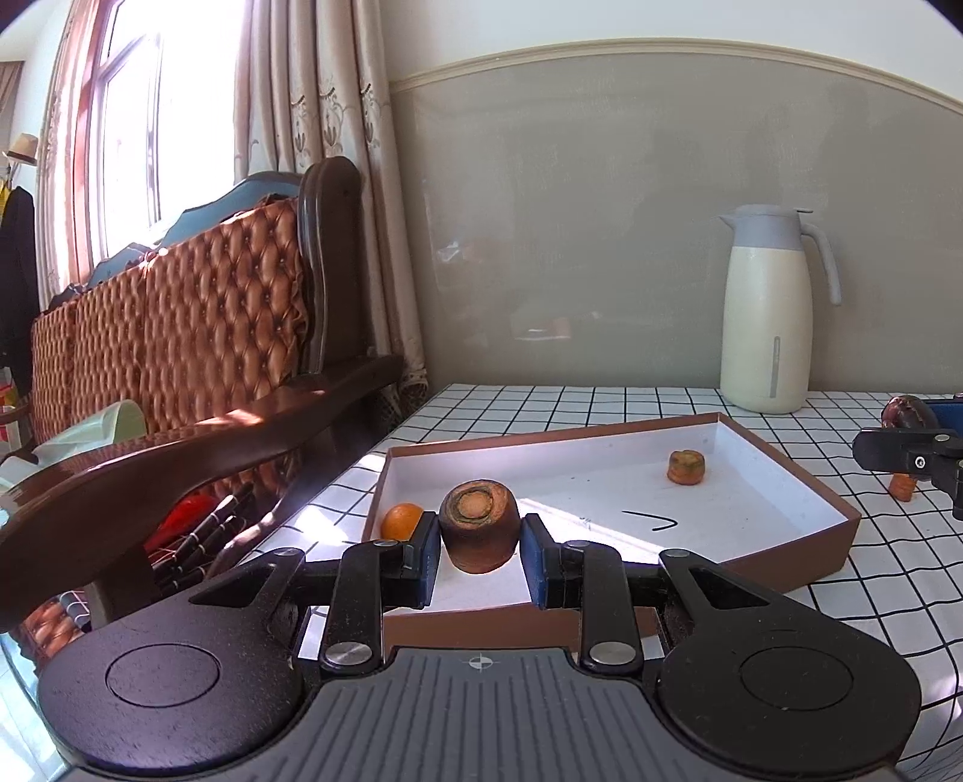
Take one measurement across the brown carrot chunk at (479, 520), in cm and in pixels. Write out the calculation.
Actual size: about 3.2 cm
Opposite edges: (471, 481), (491, 571)
Apparent size = sqrt((491 - 471)^2 + (571 - 481)^2) = 92 px
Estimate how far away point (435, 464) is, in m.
0.41
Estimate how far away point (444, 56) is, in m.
0.60
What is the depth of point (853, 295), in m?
0.52
